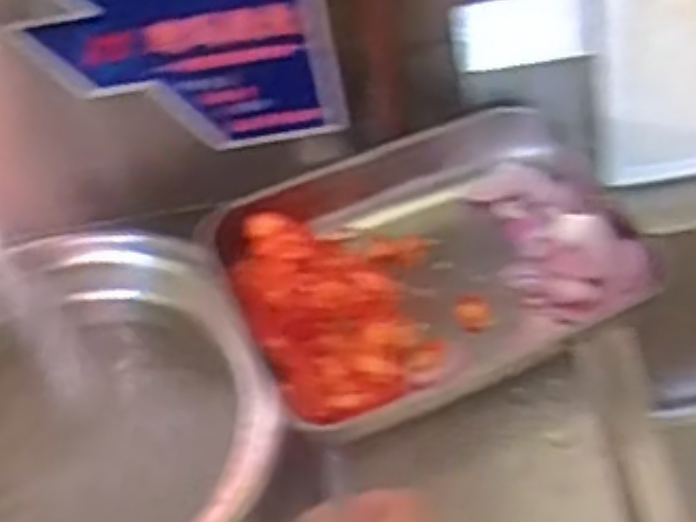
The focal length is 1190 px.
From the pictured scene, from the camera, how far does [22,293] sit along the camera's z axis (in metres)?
0.77

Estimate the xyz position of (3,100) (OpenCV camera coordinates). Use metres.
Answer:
(-0.285, -0.133, 1.013)

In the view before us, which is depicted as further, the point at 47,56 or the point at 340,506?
the point at 47,56

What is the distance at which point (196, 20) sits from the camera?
78.9cm

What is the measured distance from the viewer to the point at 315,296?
0.75m

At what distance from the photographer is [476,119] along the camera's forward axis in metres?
0.83

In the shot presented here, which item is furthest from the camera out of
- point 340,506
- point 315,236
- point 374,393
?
point 315,236

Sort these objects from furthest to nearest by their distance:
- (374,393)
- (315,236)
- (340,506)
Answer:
(315,236) → (374,393) → (340,506)

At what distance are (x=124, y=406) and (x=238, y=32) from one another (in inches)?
10.19

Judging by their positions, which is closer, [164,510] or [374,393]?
[374,393]

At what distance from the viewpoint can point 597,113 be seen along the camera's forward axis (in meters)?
0.82

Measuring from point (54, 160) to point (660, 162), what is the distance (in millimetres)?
516

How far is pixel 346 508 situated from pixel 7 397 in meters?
0.37

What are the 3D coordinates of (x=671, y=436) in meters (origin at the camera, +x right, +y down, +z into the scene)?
(0.267, 0.144, 0.969)

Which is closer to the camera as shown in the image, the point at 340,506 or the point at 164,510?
the point at 340,506

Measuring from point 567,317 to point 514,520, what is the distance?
0.13m

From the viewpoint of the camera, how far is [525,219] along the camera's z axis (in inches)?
31.79

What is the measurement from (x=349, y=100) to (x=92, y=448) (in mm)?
293

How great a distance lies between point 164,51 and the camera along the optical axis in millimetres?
800

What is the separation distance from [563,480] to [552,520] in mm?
26

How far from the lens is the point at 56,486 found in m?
0.79

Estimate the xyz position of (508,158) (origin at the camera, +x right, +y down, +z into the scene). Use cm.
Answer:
(11.1, -7.1, 82.0)

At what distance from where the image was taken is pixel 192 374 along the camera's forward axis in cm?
81.6
